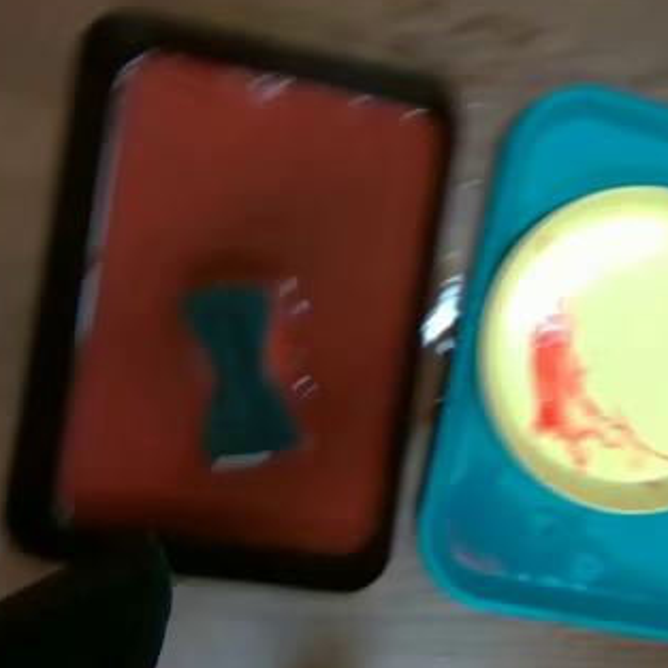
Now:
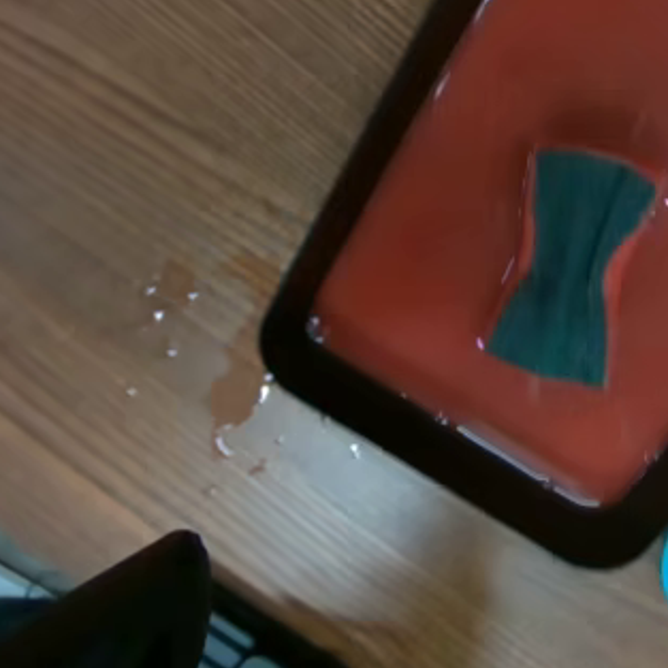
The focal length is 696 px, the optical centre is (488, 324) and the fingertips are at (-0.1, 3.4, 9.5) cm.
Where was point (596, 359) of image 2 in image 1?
[289, 425]
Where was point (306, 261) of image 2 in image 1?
[25, 459]
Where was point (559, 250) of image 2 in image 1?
[221, 361]
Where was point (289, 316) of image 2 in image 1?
[34, 507]
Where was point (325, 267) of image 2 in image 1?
[52, 458]
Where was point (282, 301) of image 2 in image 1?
[15, 501]
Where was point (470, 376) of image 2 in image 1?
[212, 490]
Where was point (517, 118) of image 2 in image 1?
[160, 283]
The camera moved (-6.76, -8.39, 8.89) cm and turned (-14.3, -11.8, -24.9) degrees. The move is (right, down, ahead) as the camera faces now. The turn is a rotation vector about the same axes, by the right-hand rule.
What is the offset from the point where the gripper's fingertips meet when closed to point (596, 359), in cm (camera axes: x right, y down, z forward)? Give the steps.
Match in image 1: (289, 425)
Lens distortion: small
Without the rotation = (289, 425) rotated by (14.3, 11.8, 24.9) degrees = (447, 194)
Disparity in y = 194 - 359 = -165 px
Pixels from centre = 194 - 324 = -130 px
Depth = (focal length * move down - pixels from centre * move ahead) / disparity = (696 * (-8.39) - (-130) * 8.89) / (-165) = (-5839.44 - (-1155.7)) / (-165) = -4683.74 / (-165) = 28.4 cm
Right of the camera = (x - centre x) * depth / focal length = (596 - 488) * 28.4 / 696 = 4.4 cm
Down from the camera = (y - centre y) * depth / focal length = (359 - 324) * 28.4 / 696 = 1.4 cm
Offset = (right, down, depth) - fingertips = (4.4, 1.4, 28.4) - (-0.1, 3.4, 9.5) = (4.5, -2.0, 18.9) cm
If I closed now, would that point be between the fingertips? no
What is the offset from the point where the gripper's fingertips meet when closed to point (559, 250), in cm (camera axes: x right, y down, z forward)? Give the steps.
Match in image 1: (221, 361)
Lens distortion: small
Without the rotation = (221, 361) rotated by (14.3, 11.8, 24.9) degrees = (411, 108)
Disparity in x = 411 - 559 = -148 px
Pixels from centre = 411 - 488 = -77 px
Depth = (focal length * move right - pixels from centre * move ahead) / disparity = (696 * (-6.76) - (-77) * 8.89) / (-148) = (-4704.96 - (-684.53)) / (-148) = -4020.43 / (-148) = 27.2 cm
Right of the camera = (x - centre x) * depth / focal length = (559 - 488) * 27.2 / 696 = 2.8 cm
Down from the camera = (y - centre y) * depth / focal length = (250 - 324) * 27.2 / 696 = -2.9 cm
Offset = (right, down, depth) - fingertips = (2.8, -2.9, 27.2) - (-0.1, 3.4, 9.5) = (2.9, -6.3, 17.7) cm
If I closed now, would that point be between the fingertips? no
